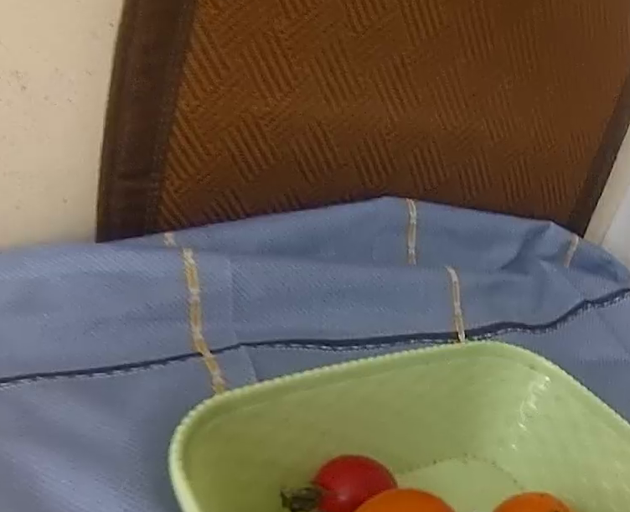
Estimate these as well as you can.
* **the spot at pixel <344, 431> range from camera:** 22cm
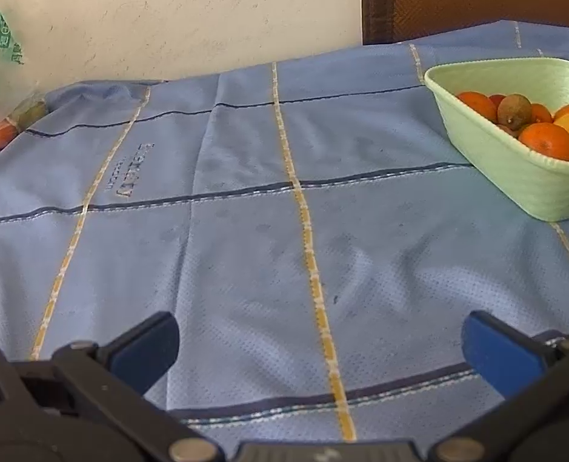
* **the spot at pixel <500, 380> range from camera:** 11cm
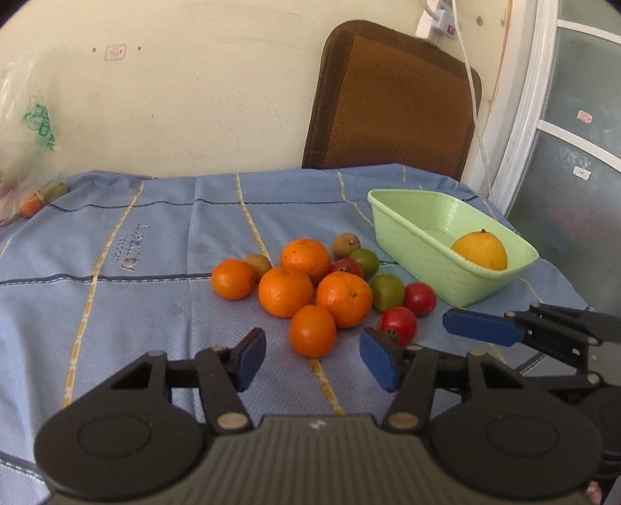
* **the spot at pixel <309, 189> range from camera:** 42cm
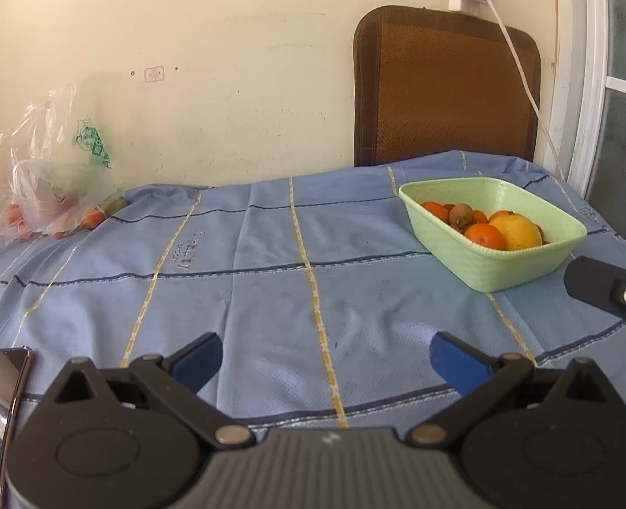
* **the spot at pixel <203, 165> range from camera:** 52cm
